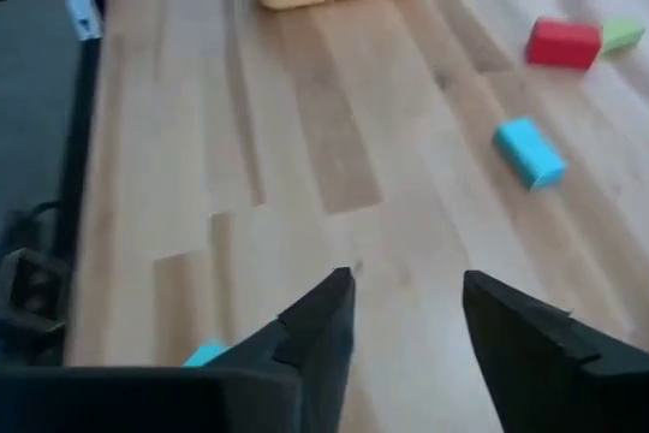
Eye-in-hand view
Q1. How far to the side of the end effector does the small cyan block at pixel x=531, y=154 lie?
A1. Taken left-right from the claw, the small cyan block at pixel x=531, y=154 is located 113 mm to the right.

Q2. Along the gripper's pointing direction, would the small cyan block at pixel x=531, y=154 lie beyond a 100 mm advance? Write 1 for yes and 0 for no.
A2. 1

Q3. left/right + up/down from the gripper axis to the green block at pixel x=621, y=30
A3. In the gripper's own frame, pointing the fingers straight at the green block at pixel x=621, y=30 calls for a shift of 238 mm to the right and 97 mm up.

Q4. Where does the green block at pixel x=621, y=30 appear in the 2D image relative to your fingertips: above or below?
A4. The green block at pixel x=621, y=30 appears above the fingertips in the 2D image.

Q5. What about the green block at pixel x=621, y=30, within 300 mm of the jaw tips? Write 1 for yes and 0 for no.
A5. 0

